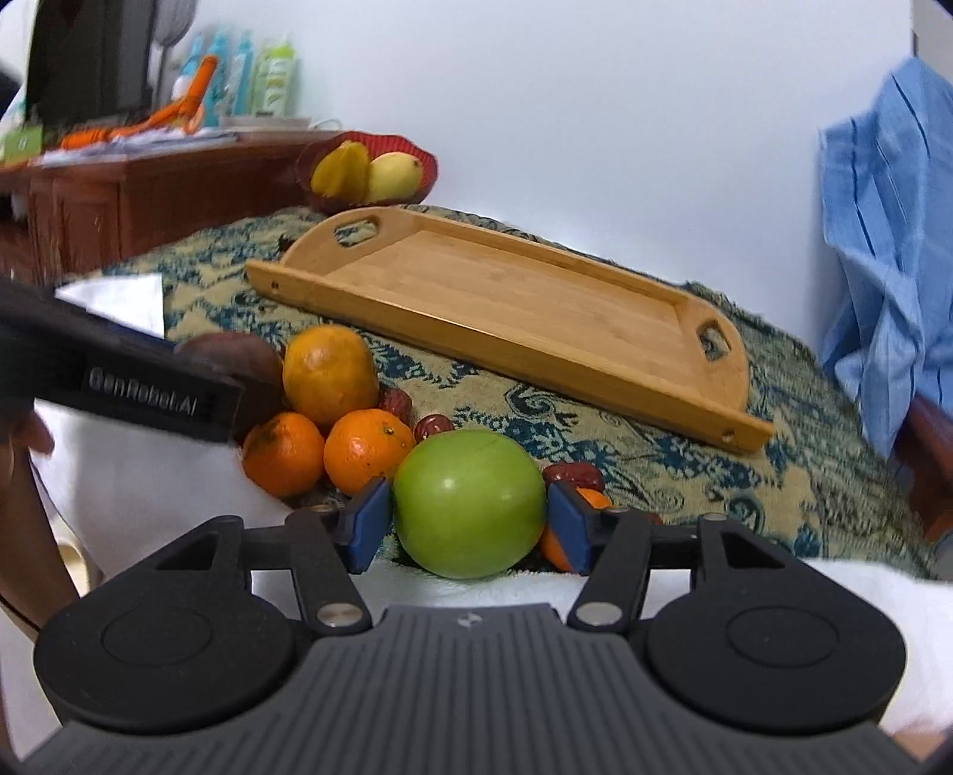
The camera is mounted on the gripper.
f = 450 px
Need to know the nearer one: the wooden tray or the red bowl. The wooden tray.
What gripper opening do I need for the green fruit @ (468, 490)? 4.7 cm.
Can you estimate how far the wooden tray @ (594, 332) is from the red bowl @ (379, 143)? 55.9 cm.
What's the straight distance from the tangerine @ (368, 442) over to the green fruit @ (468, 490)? 6.8 cm.
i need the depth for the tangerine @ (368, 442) 18.0 cm.
